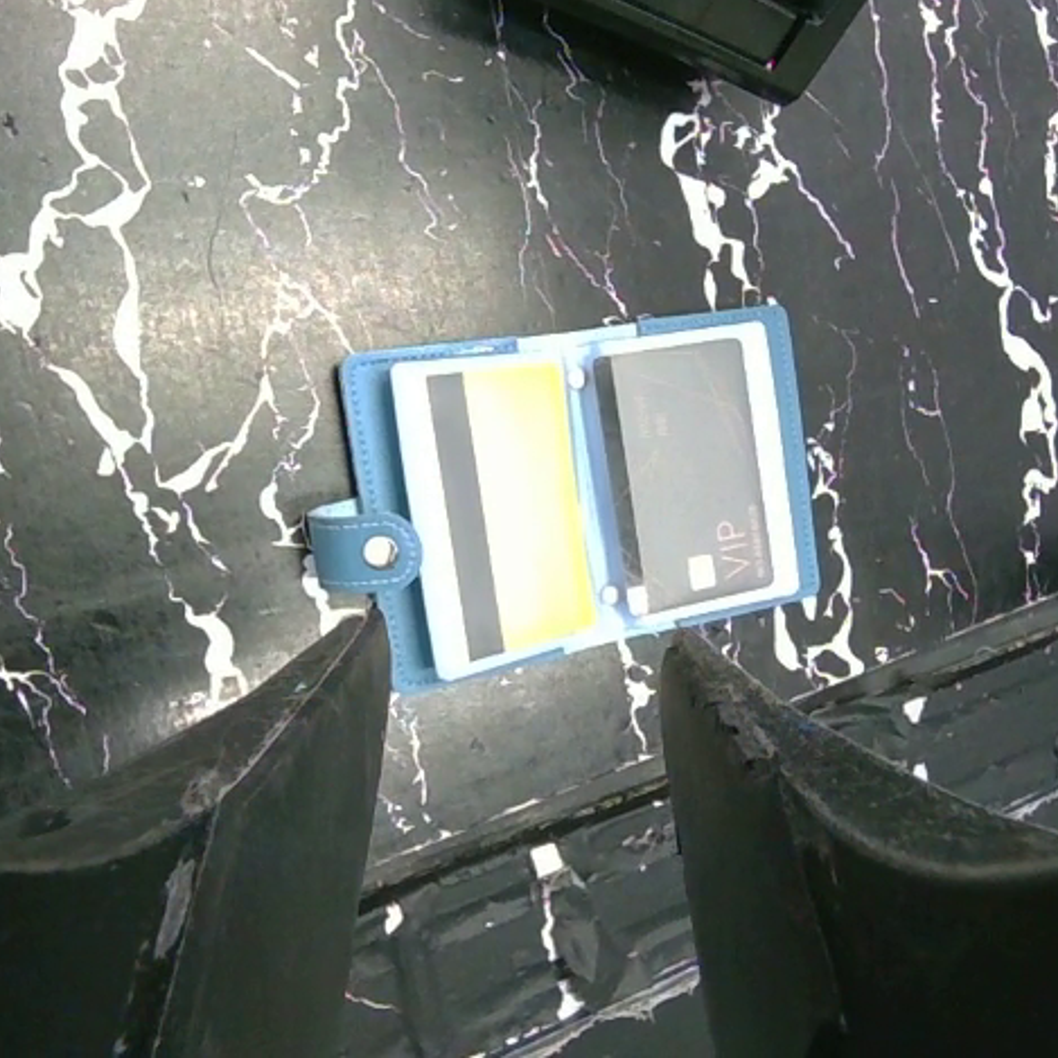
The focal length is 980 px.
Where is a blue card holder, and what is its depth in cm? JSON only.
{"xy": [368, 549], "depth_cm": 26.6}
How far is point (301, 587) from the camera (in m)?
0.288
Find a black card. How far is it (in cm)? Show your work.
Pixel: (673, 391)
Edges: (666, 348), (705, 602)
Size in the image = √((705 − 666)² + (602 − 348)²) = 257 px
Physical size ≈ 8.5 cm
Depth = focal length × physical size ÷ size in the image = 980 × 8.5 ÷ 257 = 32.4 cm
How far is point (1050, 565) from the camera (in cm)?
41.9
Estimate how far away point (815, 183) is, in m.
0.362
